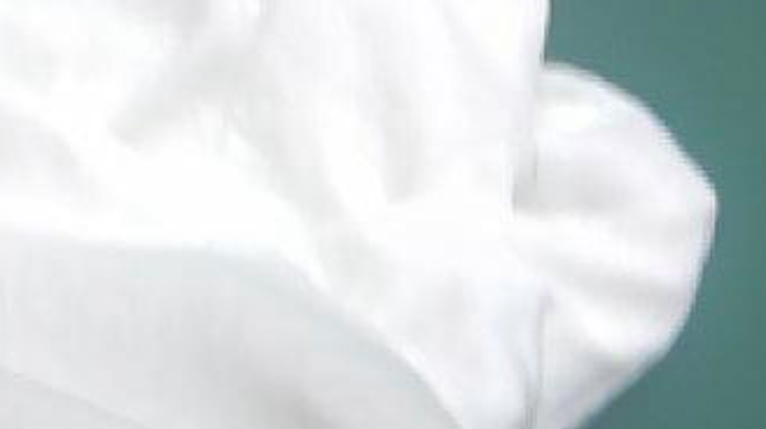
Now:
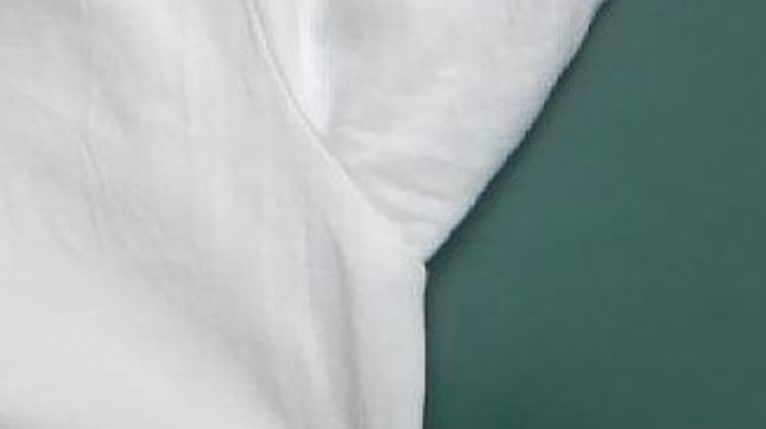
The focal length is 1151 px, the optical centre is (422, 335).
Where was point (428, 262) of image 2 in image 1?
out of view
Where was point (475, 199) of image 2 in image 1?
out of view
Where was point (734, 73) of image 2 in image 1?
out of view
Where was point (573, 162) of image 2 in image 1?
out of view
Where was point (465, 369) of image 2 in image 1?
out of view
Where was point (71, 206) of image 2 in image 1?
out of view
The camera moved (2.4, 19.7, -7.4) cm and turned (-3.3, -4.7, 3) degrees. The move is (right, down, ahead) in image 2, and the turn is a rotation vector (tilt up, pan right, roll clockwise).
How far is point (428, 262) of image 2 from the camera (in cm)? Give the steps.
In image 1: out of view, so can't triangulate
Estimated depth ≈ 29.7 cm
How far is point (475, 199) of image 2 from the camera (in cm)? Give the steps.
In image 1: out of view, so can't triangulate
Estimated depth ≈ 28.8 cm
